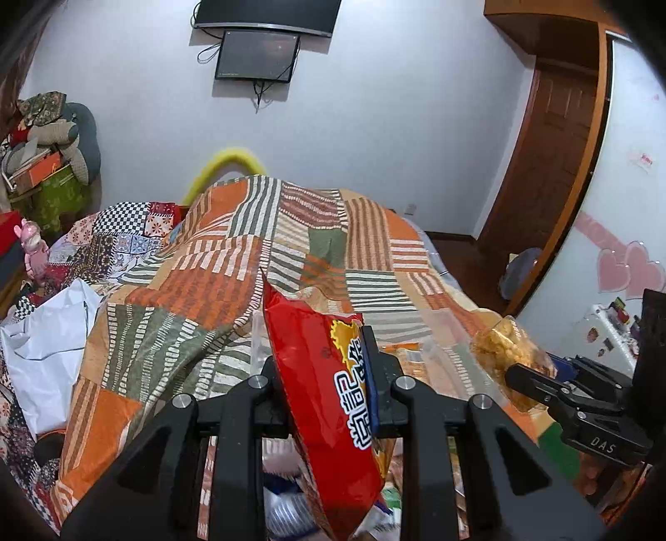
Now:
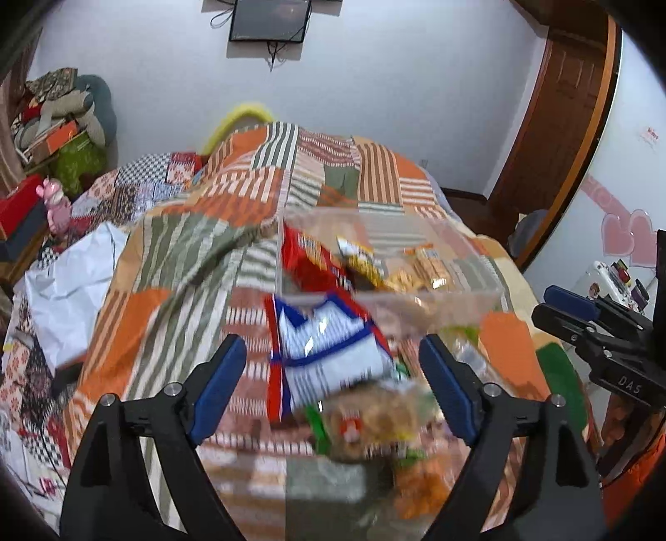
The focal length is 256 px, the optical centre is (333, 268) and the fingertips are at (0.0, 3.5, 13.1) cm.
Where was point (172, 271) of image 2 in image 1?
[139, 380]
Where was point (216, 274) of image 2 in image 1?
[187, 386]
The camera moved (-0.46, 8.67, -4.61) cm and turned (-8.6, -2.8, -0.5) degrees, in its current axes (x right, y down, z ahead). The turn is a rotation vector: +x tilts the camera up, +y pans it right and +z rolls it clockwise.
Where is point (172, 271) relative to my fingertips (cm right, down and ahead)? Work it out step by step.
Match in image 1: (139, 380)
Lens distortion: too large to triangulate
Depth ~ 27.3 cm
Right of the camera ~ -20.1 cm
Down from the camera ~ 0.3 cm
From the fingertips = (right, down, depth) - fingertips = (-20.1, 0.3, 27.3) - (0.0, 3.5, 13.1) = (-20.1, -3.2, 14.2) cm
Between the fingers? no
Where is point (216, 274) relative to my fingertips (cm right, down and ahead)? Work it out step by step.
Match in image 1: (187, 386)
Lens distortion: too large to triangulate
Depth ~ 30.1 cm
Right of the camera ~ -14.9 cm
Down from the camera ~ 0.8 cm
From the fingertips = (right, down, depth) - fingertips = (-14.9, 0.8, 30.1) - (0.0, 3.5, 13.1) = (-14.9, -2.7, 17.0) cm
Between the fingers? no
